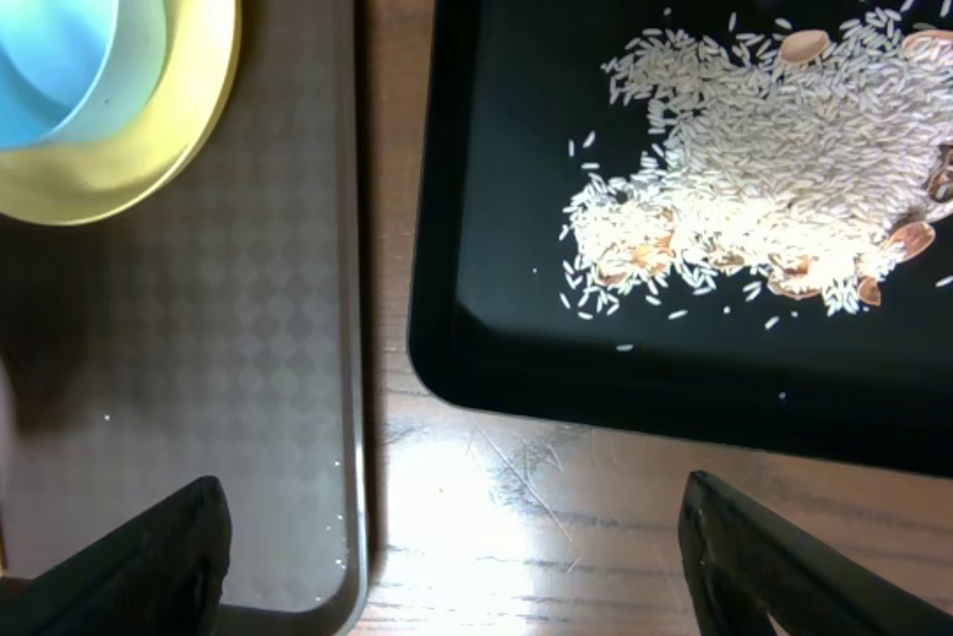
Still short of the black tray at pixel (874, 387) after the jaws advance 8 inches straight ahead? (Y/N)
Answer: N.
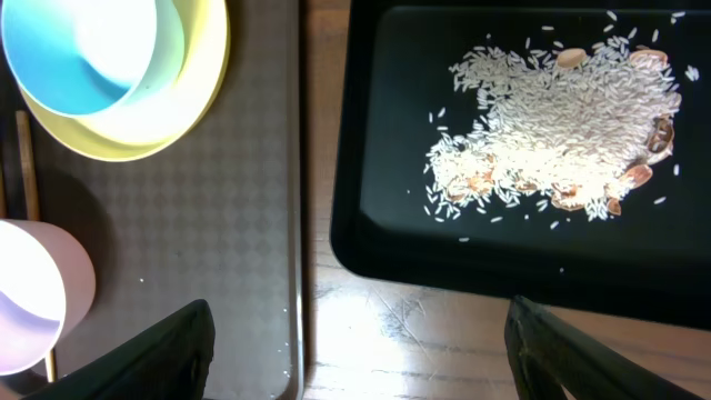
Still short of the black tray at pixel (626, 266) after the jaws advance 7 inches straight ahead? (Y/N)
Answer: N.
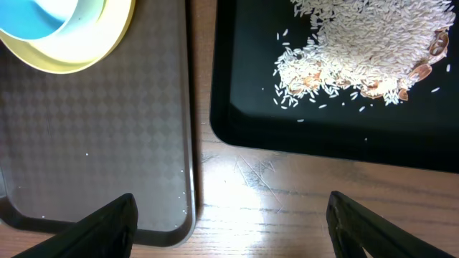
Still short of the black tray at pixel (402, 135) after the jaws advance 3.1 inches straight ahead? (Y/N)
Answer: Y.
